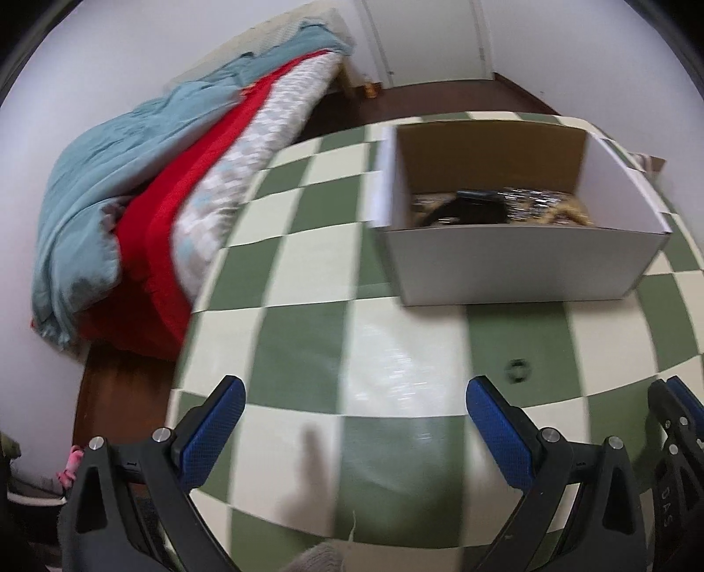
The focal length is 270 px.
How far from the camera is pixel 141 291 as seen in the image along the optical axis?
1.146 feet

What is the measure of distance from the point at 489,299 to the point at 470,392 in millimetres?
74

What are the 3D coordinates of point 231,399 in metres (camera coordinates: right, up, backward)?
(-0.048, -0.039, -0.093)

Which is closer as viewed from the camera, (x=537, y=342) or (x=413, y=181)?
(x=537, y=342)

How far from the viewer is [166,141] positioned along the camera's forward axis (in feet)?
1.430

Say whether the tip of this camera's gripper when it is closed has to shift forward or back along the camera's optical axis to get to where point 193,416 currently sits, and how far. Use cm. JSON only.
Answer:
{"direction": "back", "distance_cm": 5.6}

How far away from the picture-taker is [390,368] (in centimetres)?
15.9

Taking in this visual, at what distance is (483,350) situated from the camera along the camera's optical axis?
0.147 m

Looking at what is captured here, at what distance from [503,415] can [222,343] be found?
21.0cm

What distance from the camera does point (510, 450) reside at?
65mm

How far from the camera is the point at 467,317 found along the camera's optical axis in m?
0.161

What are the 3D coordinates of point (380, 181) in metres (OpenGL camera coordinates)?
(0.015, 0.066, -0.141)

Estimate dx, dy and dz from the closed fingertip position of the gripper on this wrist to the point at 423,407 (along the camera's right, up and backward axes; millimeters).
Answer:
(39, -27, -11)

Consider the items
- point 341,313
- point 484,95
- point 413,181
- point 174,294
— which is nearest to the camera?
point 341,313

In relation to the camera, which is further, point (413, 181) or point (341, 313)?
point (413, 181)

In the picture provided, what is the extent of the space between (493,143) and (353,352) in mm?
194

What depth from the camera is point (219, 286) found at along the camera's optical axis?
0.248 m

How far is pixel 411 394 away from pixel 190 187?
41.5 cm

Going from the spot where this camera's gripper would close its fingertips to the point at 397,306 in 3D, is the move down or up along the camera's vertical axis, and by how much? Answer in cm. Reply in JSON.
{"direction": "up", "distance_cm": 2.9}

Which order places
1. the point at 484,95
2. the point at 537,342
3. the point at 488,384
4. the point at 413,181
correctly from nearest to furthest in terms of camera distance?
the point at 488,384 < the point at 537,342 < the point at 413,181 < the point at 484,95

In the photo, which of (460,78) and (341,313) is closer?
(341,313)

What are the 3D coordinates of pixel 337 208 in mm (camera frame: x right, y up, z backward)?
(-16, 88, -254)

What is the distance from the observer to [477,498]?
0.341 ft

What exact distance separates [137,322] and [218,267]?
14.05 inches

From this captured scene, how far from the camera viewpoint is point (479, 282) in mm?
142

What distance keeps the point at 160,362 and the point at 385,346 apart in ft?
3.447

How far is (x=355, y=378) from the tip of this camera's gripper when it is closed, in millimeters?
35
